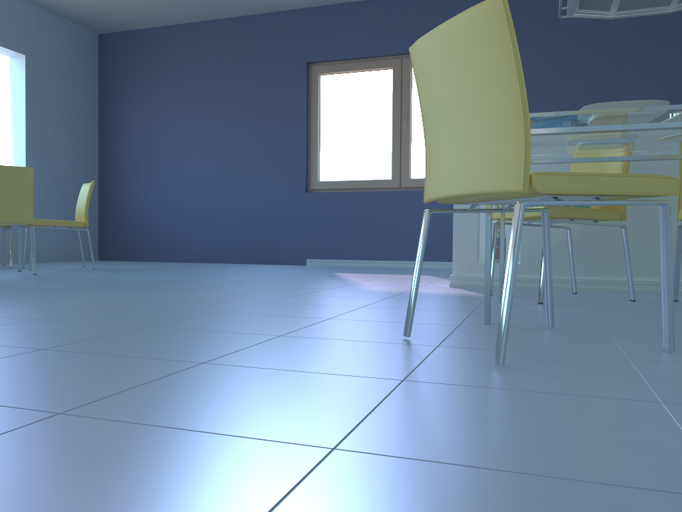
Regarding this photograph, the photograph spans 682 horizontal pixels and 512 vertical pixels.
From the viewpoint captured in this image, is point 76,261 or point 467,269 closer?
point 467,269

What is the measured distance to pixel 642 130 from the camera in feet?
5.17

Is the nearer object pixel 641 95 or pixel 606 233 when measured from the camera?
pixel 606 233

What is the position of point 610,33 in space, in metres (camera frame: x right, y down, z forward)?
(2.22, -1.83, 4.87)

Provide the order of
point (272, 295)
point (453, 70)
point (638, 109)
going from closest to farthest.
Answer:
point (453, 70), point (638, 109), point (272, 295)

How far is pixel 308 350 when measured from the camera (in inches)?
49.9

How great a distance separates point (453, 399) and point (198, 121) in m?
5.75

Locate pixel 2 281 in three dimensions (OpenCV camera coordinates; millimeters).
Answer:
(-1844, 140, 3215)

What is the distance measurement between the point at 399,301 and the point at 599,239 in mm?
1214

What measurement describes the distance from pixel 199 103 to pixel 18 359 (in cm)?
537

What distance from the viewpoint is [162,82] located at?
6.27 m

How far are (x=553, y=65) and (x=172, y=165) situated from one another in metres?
3.86

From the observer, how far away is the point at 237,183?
6.01 metres

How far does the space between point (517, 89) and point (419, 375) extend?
0.57m

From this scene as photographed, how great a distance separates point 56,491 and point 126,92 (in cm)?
654

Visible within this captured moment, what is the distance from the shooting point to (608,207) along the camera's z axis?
2.48 m

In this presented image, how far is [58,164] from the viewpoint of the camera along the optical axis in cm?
603

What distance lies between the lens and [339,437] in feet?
2.32

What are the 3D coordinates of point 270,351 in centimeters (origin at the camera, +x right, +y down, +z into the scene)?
(-15, 20, 125)

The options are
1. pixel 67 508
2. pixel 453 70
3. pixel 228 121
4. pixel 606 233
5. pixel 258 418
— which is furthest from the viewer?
pixel 228 121

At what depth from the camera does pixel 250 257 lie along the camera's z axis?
5.97 m

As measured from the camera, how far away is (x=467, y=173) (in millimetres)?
1250
